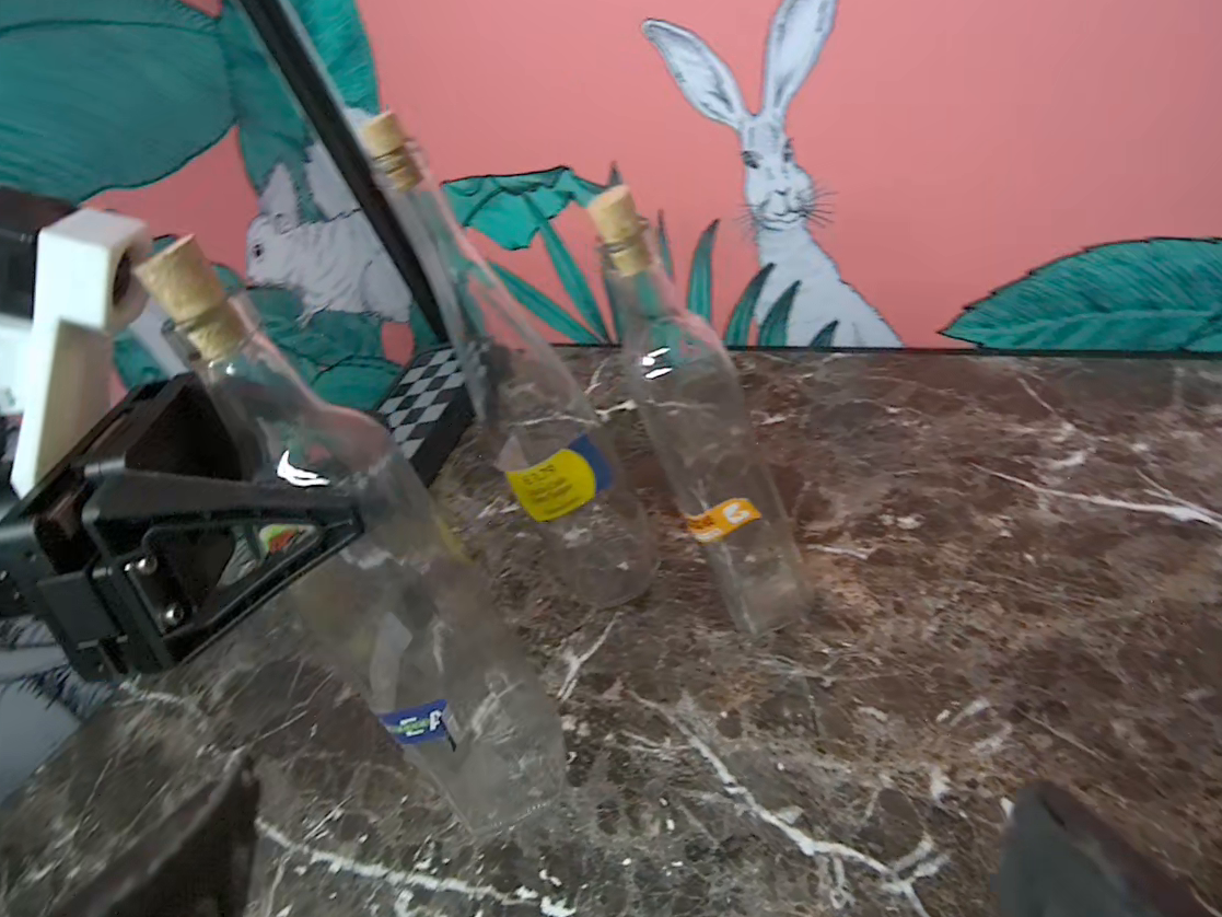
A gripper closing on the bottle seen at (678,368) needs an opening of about 2.1 in.
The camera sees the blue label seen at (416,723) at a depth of 12.3 in.
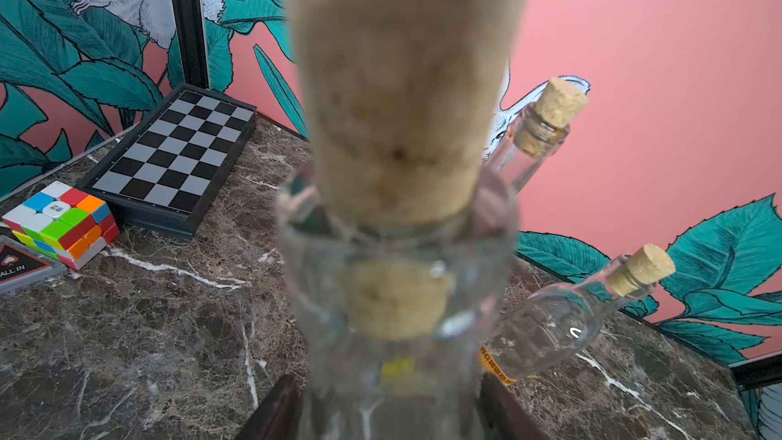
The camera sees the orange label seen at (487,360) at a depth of 12.6 in.
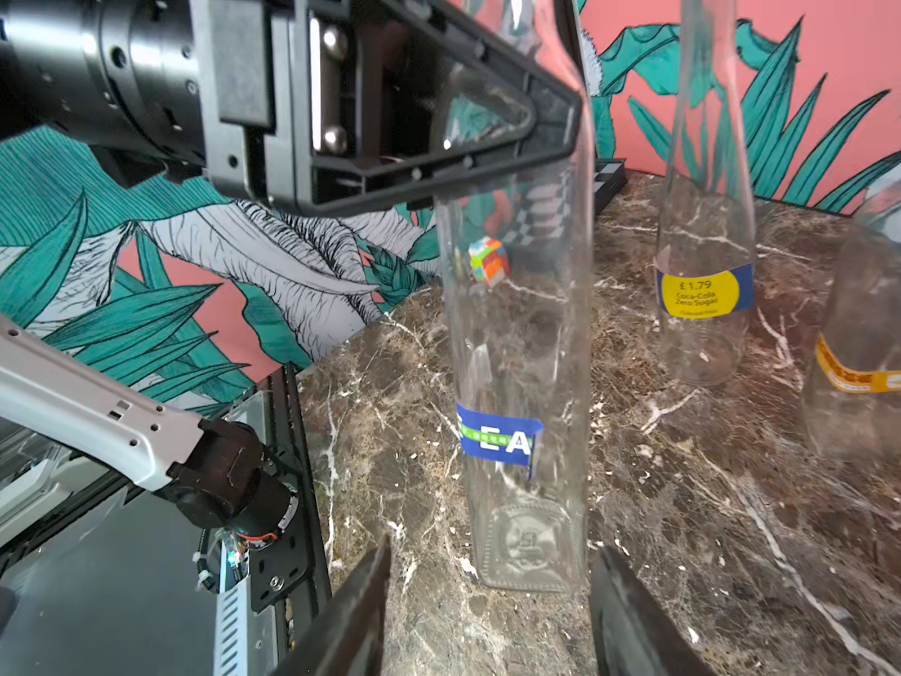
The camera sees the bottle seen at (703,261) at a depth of 11.4 in.
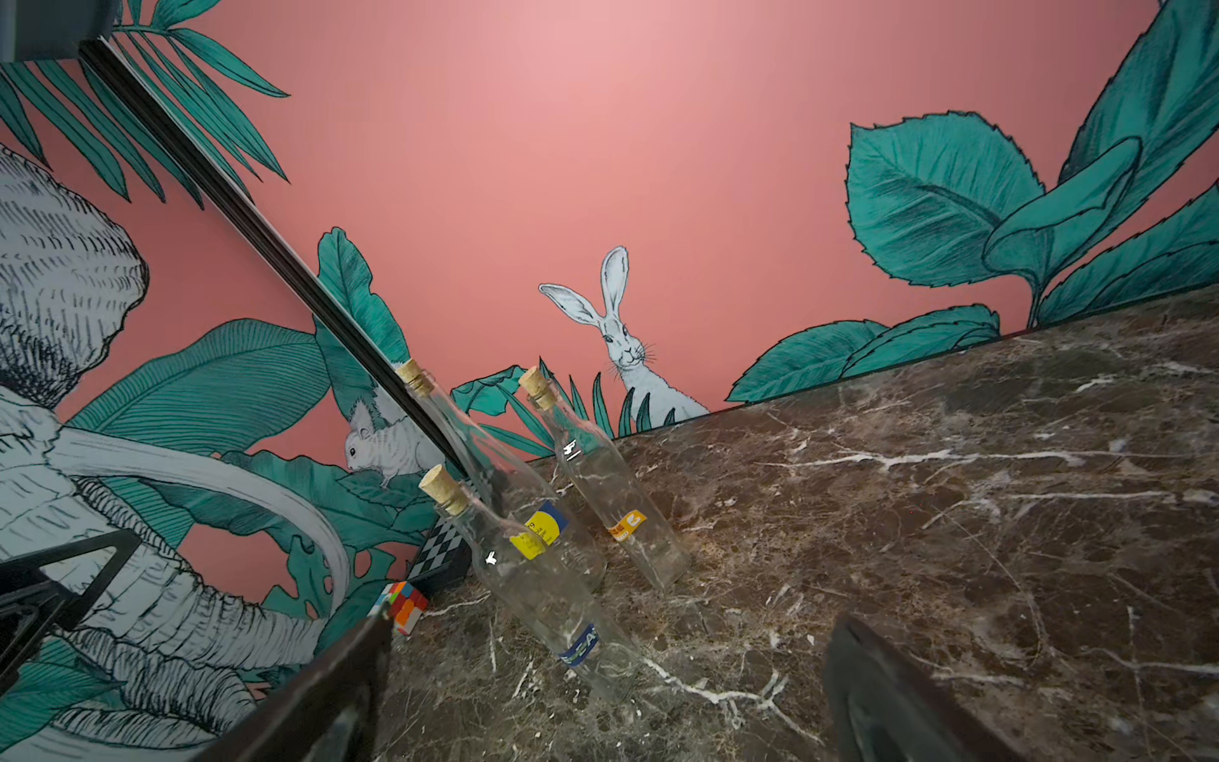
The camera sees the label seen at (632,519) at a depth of 17.0 in.
